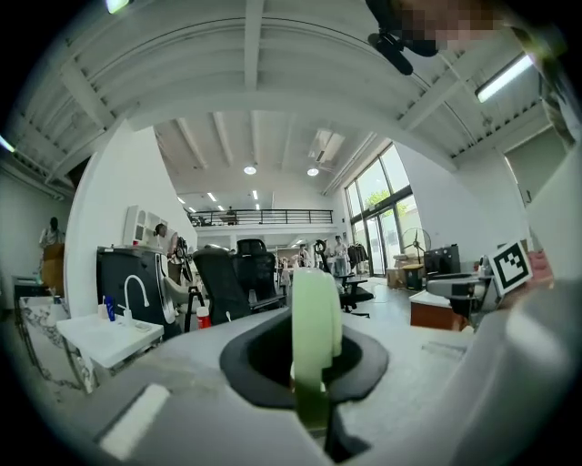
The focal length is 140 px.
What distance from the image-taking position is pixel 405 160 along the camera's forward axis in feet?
9.19

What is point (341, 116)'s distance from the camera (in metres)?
1.09

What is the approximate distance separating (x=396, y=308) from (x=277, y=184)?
679.1 centimetres

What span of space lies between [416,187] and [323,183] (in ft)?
16.62

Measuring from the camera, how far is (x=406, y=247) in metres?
3.15

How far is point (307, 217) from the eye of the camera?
6889 mm

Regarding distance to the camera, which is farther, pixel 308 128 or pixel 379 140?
pixel 308 128

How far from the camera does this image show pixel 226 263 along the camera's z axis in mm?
653

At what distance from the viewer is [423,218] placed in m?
2.56

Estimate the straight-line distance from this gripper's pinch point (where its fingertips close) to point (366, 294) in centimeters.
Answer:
156.3

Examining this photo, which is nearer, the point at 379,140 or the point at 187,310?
the point at 187,310

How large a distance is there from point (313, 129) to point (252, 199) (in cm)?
422.0

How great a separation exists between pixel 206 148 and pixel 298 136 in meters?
4.00

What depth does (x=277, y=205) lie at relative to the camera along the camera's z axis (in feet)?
22.20

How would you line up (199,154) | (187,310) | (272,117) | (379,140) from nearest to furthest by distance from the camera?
(187,310) < (379,140) < (272,117) < (199,154)

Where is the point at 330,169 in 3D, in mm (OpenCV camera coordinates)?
(1598, -3089, 5782)

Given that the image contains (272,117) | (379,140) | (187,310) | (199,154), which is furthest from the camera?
(199,154)

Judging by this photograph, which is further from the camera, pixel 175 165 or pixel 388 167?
pixel 175 165

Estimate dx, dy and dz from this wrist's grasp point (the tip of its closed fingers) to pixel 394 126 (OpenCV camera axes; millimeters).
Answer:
(1148, -1360, 1021)

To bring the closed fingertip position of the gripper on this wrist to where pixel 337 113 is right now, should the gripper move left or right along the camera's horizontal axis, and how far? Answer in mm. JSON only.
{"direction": "right", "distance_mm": 414}

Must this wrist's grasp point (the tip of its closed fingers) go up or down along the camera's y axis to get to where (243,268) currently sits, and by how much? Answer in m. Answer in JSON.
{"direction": "down", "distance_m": 0.257}

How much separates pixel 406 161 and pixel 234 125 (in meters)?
5.90

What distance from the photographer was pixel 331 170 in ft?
19.12

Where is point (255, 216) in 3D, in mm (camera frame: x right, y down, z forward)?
(-2019, -1058, 6642)

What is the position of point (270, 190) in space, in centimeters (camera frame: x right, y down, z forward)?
(-126.3, -236.5, 666.9)

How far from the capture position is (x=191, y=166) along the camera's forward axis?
17.311ft

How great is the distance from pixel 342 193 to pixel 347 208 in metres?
0.79
